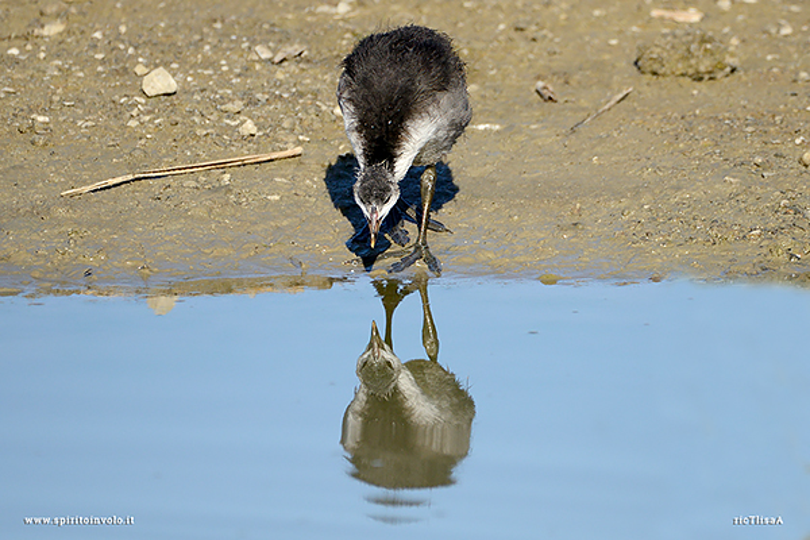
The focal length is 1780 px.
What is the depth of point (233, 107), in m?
17.203
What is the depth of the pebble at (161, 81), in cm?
1745.3
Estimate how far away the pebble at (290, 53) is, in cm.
1918.7
